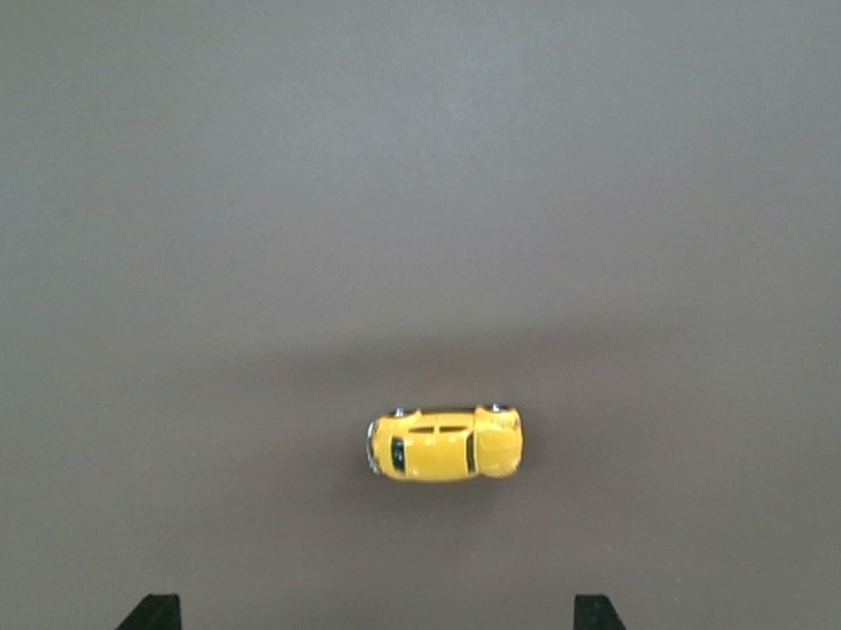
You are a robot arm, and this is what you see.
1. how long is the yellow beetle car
About 10.9 centimeters, I think.
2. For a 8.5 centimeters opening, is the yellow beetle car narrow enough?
Yes
